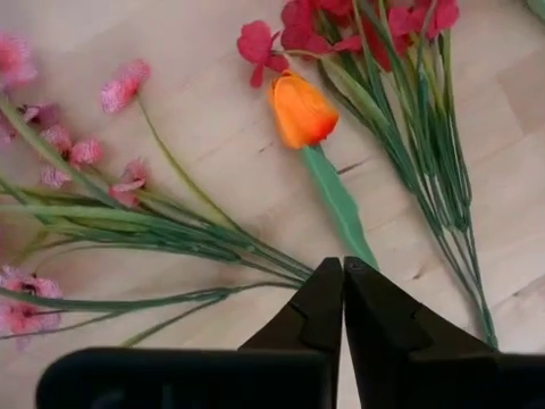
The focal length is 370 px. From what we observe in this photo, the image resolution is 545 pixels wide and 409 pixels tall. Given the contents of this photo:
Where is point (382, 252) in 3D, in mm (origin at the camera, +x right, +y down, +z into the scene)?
(75, 33, 245)

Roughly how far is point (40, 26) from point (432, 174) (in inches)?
10.05

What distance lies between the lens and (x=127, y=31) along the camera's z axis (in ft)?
0.737

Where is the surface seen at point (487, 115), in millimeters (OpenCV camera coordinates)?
(147, -61, 241)

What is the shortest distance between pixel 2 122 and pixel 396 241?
249 millimetres

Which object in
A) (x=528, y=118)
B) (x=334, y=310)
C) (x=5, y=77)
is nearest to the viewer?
(x=334, y=310)

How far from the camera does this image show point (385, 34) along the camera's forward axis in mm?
225

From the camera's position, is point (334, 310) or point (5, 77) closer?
point (334, 310)

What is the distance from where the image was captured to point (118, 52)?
225 millimetres

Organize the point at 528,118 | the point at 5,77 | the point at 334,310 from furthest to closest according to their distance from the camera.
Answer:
the point at 528,118
the point at 5,77
the point at 334,310

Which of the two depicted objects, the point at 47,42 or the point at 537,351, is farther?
the point at 537,351

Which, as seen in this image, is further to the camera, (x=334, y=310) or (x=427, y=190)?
(x=427, y=190)

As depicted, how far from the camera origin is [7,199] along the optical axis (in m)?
0.227

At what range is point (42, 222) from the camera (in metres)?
0.223

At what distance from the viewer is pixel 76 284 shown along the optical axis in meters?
0.234

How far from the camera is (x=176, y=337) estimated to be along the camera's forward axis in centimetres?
24.1

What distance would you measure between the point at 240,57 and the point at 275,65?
1.01 inches

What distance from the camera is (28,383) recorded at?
0.237 meters

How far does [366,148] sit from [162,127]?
12.9 centimetres

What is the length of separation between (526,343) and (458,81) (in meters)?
0.197

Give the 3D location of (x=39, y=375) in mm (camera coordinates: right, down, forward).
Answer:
(-146, 108, 237)

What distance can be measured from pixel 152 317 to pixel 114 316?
0.078 ft

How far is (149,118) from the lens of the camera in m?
0.229
